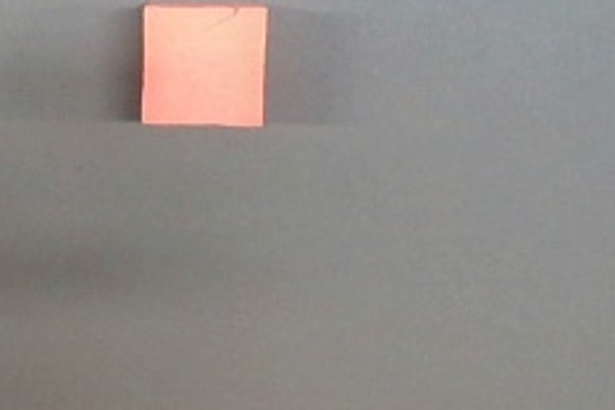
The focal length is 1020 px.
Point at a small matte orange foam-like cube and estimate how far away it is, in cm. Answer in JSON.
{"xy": [201, 72], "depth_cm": 51.3}
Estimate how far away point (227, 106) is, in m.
0.52
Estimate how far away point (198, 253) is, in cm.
60.1
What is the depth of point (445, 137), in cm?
57.4
